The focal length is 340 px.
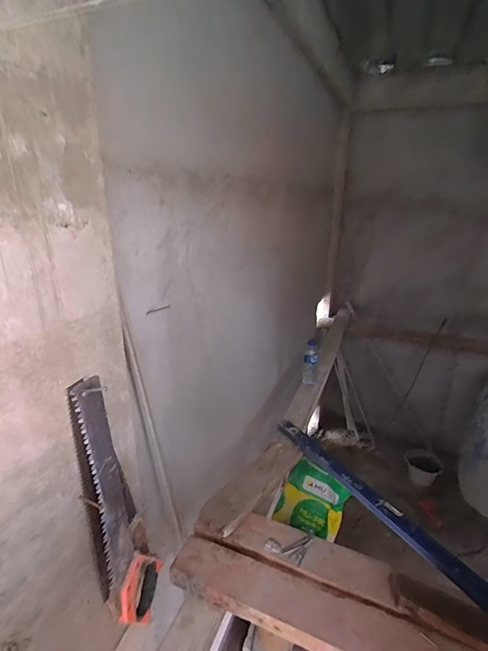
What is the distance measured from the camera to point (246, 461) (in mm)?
1355

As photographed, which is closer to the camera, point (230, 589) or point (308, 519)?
point (230, 589)

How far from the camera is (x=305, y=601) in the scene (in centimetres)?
71.1

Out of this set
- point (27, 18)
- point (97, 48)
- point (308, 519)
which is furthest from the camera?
point (308, 519)

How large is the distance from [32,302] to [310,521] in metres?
1.827

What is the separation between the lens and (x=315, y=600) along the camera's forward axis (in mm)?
714

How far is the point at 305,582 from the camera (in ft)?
2.460

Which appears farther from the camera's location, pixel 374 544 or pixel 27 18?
pixel 374 544

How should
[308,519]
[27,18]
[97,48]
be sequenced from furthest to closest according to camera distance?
[308,519] > [97,48] > [27,18]

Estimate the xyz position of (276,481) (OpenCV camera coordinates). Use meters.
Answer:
(0.100, 0.475, 1.049)

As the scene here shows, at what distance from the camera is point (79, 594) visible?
24.17 inches

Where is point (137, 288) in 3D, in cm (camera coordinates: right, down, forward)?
(-22.0, -7.6, 71.2)

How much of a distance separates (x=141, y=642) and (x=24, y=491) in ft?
2.383

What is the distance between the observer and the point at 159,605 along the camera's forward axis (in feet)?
3.179

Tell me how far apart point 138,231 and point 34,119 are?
0.280 m

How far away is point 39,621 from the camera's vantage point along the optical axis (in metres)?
0.539

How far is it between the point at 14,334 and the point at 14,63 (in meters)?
0.310

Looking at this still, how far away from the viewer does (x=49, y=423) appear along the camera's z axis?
0.503 m

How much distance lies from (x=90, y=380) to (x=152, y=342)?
0.218 metres

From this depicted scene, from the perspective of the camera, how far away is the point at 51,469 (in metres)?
0.512

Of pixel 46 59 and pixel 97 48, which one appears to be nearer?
pixel 46 59

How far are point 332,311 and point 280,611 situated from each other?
2.219 m

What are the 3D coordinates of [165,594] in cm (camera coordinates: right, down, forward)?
(-22.3, 76.9, 98.1)
